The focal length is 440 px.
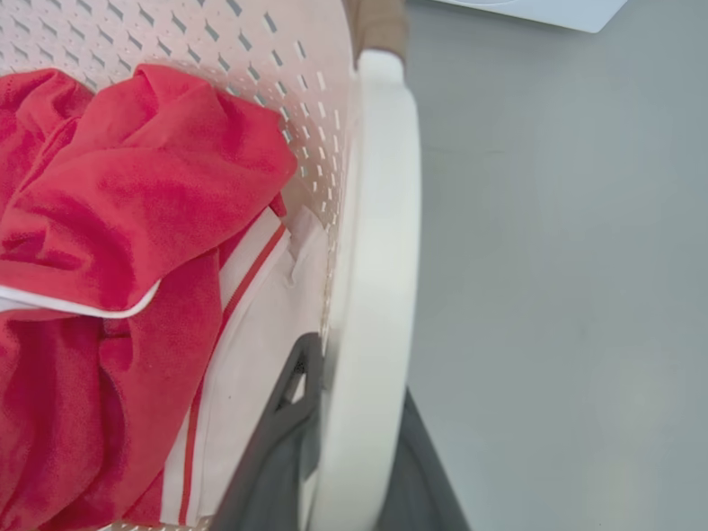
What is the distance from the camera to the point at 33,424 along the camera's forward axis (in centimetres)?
13.1

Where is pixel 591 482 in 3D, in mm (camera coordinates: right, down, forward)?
(110, 100, 205)

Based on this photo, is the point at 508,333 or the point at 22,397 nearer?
the point at 22,397

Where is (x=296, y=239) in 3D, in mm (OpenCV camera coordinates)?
(-22, -10, 171)

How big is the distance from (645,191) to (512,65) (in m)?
0.090

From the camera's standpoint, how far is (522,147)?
0.724 feet

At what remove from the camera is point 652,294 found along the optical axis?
0.699 ft

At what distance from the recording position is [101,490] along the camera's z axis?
0.145m

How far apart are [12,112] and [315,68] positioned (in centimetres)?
14.1

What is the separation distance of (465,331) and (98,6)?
7.71 inches

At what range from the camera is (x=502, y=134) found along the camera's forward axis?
221 millimetres

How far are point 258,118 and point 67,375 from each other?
0.105 meters

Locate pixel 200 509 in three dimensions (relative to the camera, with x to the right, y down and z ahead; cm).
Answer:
(-5.7, 9.1, 15.8)

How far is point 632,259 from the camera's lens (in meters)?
0.215

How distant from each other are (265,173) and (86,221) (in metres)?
0.055

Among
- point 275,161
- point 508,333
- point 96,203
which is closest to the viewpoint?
point 96,203

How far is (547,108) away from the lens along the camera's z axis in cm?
22.2

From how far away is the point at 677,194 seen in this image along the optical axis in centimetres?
21.8

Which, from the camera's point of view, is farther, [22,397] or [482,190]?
[482,190]

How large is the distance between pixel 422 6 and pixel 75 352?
22.3 cm

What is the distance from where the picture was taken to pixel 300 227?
0.173 metres

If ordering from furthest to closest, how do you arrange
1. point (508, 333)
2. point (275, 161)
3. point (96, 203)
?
point (508, 333)
point (275, 161)
point (96, 203)

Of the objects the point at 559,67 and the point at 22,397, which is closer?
the point at 22,397
